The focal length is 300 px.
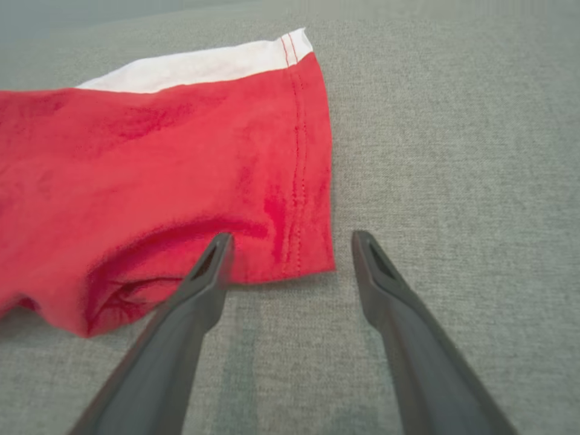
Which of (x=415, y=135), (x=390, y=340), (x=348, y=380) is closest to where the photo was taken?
(x=390, y=340)

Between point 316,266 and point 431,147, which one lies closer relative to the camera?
point 316,266

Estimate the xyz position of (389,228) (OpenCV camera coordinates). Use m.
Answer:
(0.044, 0.005, 0.133)

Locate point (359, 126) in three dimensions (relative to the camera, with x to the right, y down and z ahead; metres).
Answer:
(0.039, -0.050, 0.165)

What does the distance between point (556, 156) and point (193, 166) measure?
0.175 metres

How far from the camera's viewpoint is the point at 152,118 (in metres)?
0.164

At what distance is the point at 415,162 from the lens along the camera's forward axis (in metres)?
0.149

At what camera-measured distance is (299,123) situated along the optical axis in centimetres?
14.8

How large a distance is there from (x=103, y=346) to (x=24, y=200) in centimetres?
8.1

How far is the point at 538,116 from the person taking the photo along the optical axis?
0.157 meters

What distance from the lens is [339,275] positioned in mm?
125

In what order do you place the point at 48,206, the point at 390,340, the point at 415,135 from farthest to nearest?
1. the point at 415,135
2. the point at 48,206
3. the point at 390,340

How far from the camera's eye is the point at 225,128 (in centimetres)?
15.4

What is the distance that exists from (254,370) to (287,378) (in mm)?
13

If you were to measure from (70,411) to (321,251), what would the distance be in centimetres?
11.9

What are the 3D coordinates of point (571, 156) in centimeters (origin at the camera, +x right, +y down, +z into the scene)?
(13.7, -3.0, 14.3)

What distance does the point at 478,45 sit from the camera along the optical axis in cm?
19.5

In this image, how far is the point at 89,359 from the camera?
12.0 centimetres

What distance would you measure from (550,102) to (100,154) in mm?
247

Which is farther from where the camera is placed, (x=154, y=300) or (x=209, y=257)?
(x=154, y=300)

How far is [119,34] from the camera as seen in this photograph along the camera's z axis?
0.279m

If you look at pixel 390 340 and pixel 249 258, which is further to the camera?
pixel 249 258

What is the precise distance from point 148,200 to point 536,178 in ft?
0.578
